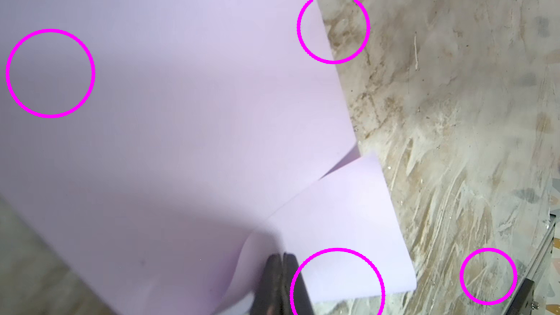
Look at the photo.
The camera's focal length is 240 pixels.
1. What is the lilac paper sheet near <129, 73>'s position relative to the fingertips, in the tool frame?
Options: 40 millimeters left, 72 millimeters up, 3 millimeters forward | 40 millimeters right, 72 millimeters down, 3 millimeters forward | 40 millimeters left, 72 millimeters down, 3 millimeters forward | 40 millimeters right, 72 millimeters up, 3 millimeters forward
40 millimeters left, 72 millimeters up, 3 millimeters forward
